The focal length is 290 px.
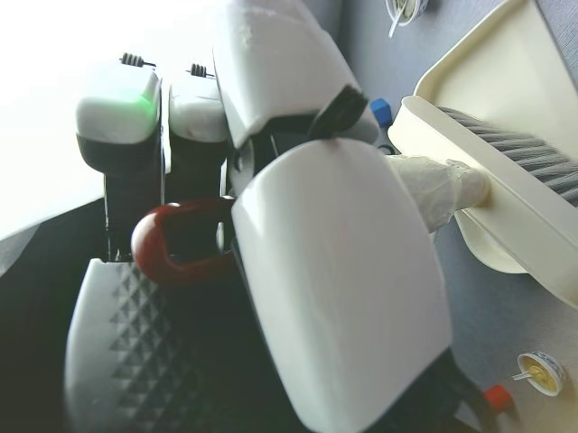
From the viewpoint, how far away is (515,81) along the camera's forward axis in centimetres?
18.6

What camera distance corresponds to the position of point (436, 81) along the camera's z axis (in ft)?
0.791
